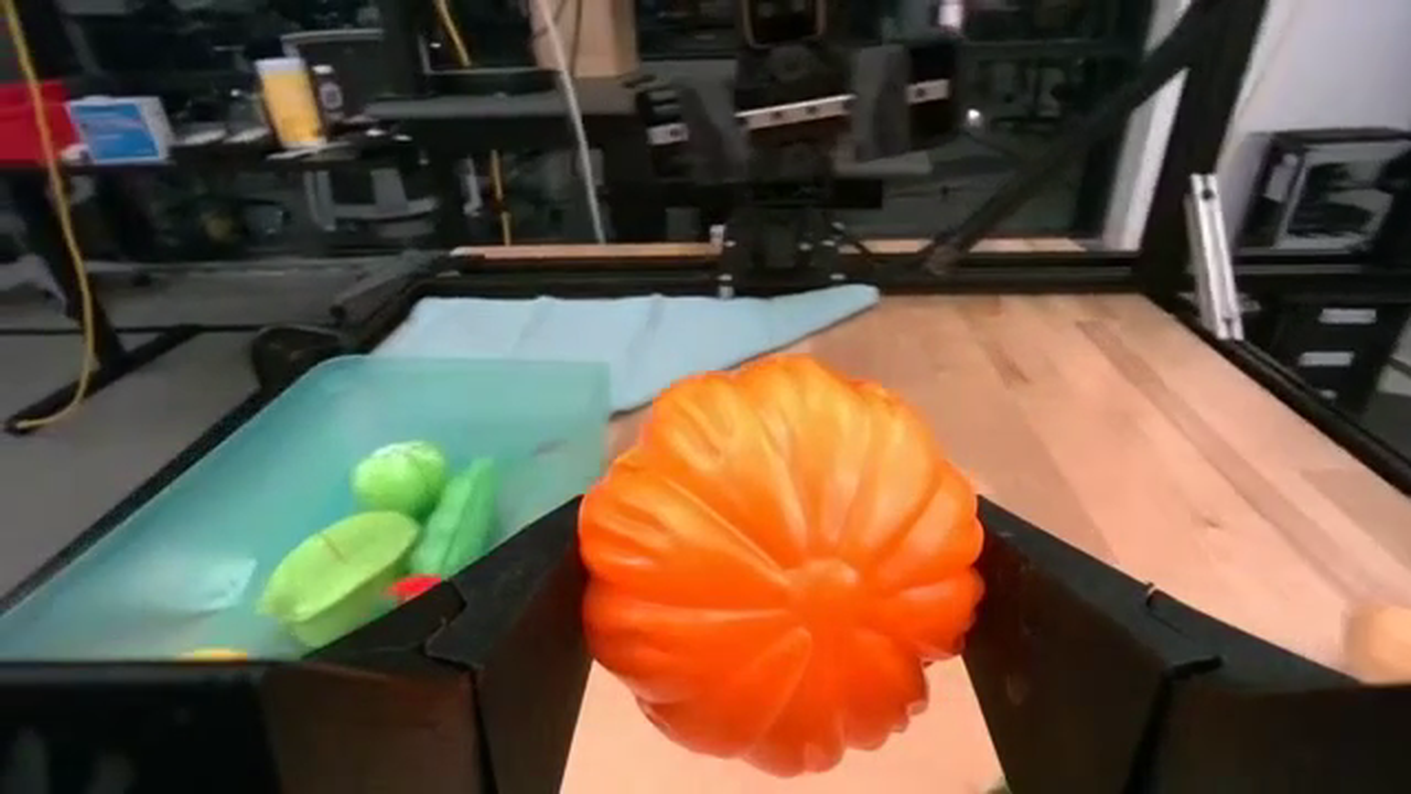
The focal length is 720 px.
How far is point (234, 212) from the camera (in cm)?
339.7
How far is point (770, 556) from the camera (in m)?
0.082
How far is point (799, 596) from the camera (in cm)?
8.0
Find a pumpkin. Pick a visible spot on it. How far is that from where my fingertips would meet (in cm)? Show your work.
Where the fingertips would meet: at (778, 529), depth ~ 11.0 cm
Pumpkin: at (777, 561), depth ~ 8.2 cm
Ahead = object depth - fingertip depth = 8.2 - 11.0 = -2.8 cm
Right of the fingertips ~ -0.3 cm
Down from the fingertips ~ -0.1 cm
Straight-line distance = sqrt(ahead**2 + right**2 + down**2) = sqrt((-2.8)**2 + (-0.3)**2 + (-0.1)**2) = 2.8 cm
